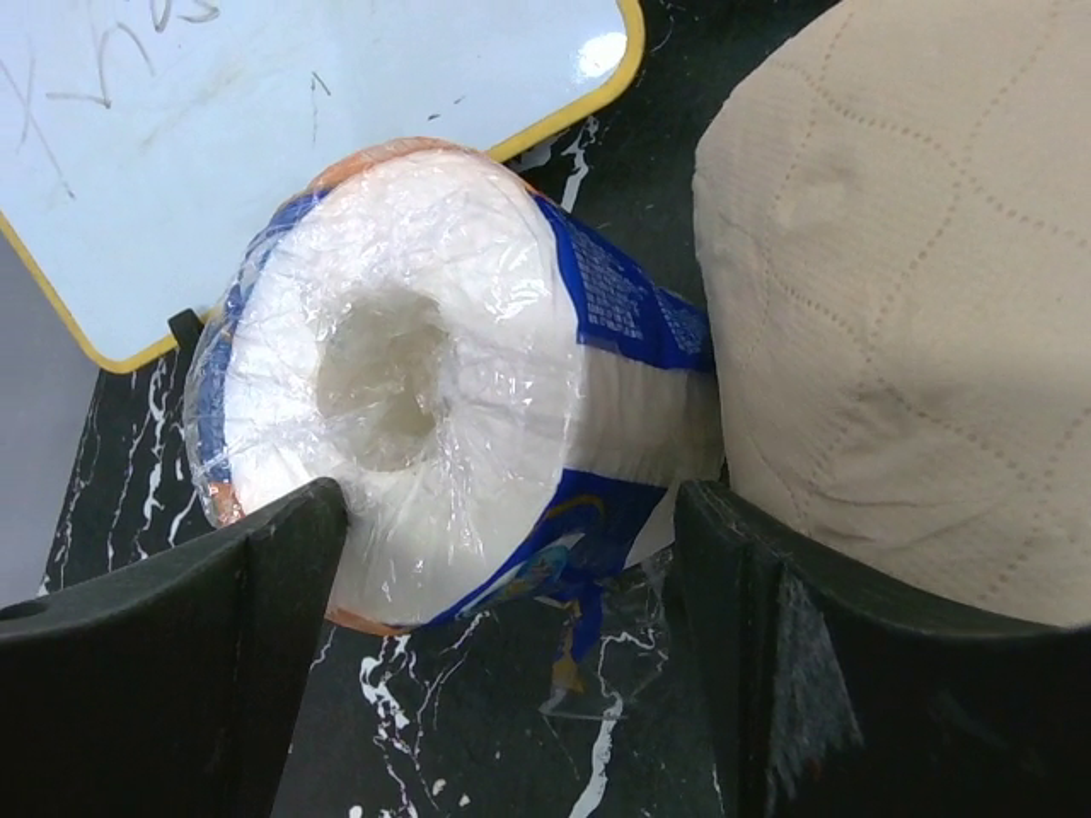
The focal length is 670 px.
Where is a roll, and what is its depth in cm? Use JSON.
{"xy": [430, 341], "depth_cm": 14.3}
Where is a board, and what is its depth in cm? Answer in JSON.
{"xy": [164, 120], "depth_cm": 26.5}
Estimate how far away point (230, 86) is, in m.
0.252
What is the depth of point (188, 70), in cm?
25.4
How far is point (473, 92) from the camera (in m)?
0.229
